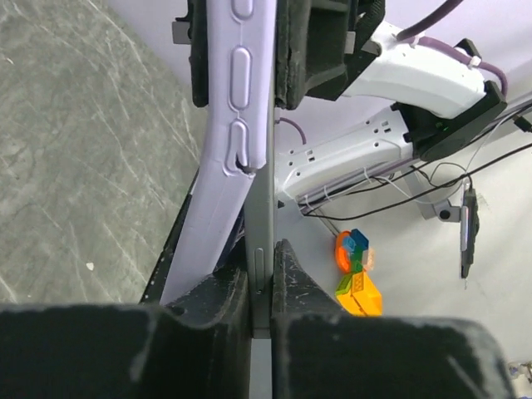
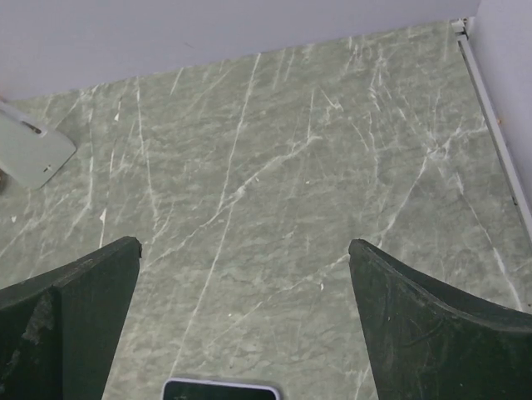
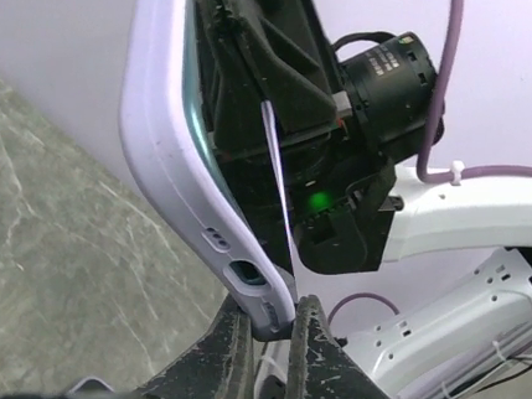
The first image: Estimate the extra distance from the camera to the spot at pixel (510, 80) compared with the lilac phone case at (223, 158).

621 millimetres.

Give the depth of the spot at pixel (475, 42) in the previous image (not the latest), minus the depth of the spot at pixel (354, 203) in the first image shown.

-296 millimetres.

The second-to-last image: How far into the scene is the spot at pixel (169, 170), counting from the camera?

593 millimetres.

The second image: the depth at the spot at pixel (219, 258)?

521 millimetres.

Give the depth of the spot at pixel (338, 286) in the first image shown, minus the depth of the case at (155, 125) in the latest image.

805 millimetres.

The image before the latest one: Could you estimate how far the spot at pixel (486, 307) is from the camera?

78 millimetres.

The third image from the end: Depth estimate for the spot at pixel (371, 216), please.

1106 millimetres.

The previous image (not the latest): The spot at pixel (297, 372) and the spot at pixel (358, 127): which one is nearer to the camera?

The spot at pixel (297, 372).

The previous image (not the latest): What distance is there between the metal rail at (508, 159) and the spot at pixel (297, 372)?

403 millimetres.

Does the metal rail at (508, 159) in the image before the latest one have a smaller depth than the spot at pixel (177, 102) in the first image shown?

Yes.

